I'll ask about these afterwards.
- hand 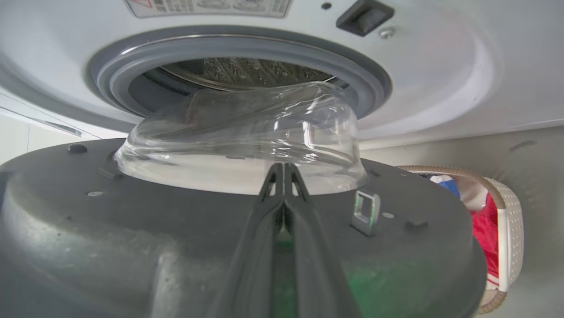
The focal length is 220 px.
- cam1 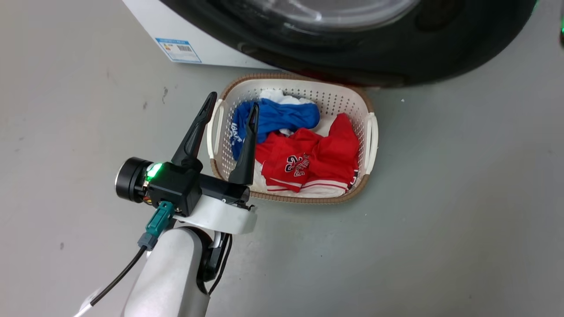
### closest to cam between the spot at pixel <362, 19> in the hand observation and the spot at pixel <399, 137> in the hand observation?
The spot at pixel <362, 19> in the hand observation

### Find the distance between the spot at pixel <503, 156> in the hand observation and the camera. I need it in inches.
16.2 inches

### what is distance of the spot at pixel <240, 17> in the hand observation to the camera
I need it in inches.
4.9 inches

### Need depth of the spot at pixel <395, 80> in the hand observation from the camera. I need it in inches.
8.1 inches

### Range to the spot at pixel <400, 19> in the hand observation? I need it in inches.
4.8 inches

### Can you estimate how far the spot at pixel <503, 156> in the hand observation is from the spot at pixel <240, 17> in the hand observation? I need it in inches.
21.7 inches

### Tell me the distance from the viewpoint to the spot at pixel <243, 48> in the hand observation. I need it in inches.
5.9 inches

